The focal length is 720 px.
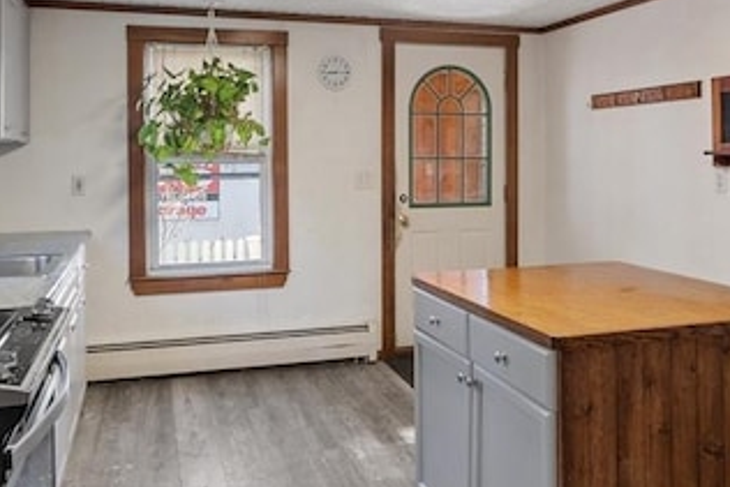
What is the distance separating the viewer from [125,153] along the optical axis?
4214 mm

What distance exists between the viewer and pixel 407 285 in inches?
191

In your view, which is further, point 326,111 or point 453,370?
point 326,111

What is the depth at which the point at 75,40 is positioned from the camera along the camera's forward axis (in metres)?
4.07

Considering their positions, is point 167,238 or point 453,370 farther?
point 167,238

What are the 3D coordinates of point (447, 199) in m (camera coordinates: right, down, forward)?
(0.56, -0.32, 4.91)

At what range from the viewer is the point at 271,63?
4405 millimetres

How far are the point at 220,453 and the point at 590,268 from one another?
181 centimetres

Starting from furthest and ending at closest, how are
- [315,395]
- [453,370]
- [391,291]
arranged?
1. [391,291]
2. [315,395]
3. [453,370]

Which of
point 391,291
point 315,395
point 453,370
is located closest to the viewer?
point 453,370

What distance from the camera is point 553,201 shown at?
16.4 ft

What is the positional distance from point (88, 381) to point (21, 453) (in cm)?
277

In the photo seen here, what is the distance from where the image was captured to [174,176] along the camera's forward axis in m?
4.34

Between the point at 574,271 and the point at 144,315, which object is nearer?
the point at 574,271

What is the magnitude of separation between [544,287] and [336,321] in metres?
2.45

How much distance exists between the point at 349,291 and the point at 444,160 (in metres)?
1.10

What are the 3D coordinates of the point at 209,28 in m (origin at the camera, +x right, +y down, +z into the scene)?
(-0.95, -1.32, 4.23)

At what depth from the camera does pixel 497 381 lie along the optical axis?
2.12 meters

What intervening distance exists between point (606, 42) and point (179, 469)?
3.37 meters

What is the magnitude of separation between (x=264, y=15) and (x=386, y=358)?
234 centimetres

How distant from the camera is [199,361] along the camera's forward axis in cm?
440

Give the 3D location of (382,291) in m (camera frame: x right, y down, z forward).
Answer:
(0.11, 0.30, 4.79)

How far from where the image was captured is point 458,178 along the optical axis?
4920 millimetres
